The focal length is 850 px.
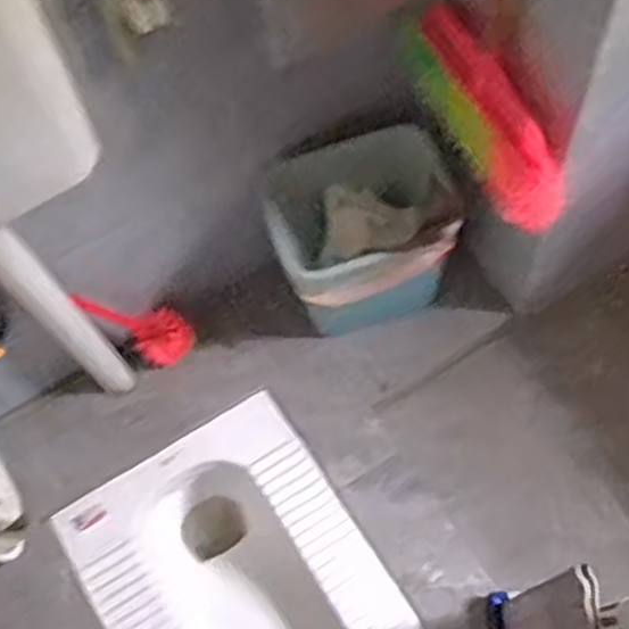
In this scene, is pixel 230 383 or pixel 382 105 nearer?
pixel 382 105

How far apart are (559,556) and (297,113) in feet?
2.65

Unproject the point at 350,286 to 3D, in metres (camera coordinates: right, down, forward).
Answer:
(0.054, -0.039, 1.242)

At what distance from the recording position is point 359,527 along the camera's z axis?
4.293 ft

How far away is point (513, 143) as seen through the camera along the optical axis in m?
1.02

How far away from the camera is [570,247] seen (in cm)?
140.9

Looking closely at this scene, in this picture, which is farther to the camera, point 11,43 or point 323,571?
point 323,571

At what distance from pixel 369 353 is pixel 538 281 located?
310 millimetres

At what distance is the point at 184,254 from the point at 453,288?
447 mm

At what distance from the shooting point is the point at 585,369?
1.48 metres

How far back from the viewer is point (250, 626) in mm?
1343

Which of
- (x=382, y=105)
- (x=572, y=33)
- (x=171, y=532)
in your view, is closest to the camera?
(x=572, y=33)

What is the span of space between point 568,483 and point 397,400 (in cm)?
31.5

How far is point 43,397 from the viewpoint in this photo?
139.7 cm

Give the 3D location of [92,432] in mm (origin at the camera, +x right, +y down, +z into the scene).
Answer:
(-368, 199, 1437)

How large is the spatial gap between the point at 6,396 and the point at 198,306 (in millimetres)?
332

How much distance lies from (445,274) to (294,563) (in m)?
0.55

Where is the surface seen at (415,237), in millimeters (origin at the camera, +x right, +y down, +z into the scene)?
(161, -120, 1356)

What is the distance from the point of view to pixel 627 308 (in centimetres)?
144.7

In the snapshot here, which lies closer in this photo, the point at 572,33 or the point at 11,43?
the point at 11,43

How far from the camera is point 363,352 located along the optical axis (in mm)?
1446

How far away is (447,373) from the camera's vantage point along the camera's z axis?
143.9 centimetres

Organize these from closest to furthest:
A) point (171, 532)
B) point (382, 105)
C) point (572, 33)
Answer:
point (572, 33)
point (382, 105)
point (171, 532)
